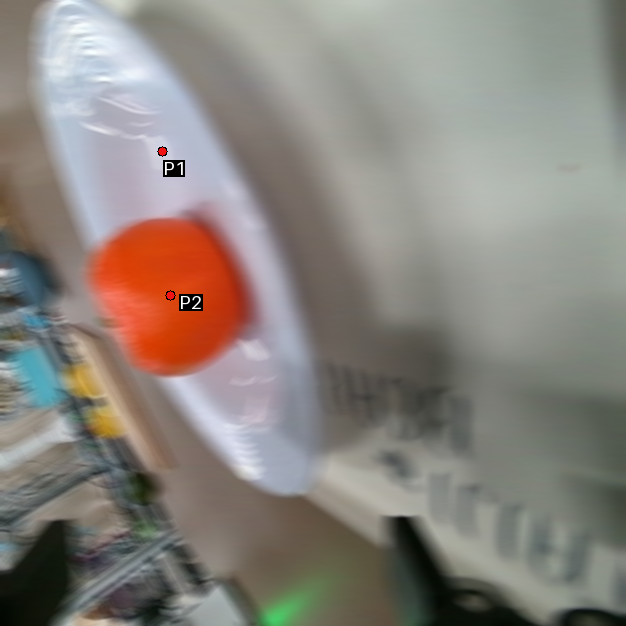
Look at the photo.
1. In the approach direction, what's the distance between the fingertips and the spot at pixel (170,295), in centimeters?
6.4 cm
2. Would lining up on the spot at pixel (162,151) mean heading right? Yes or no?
no
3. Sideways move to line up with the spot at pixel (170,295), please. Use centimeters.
2.9 cm to the left
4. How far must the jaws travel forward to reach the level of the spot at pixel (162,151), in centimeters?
10.1 cm
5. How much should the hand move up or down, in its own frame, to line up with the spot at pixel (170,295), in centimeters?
6.8 cm up
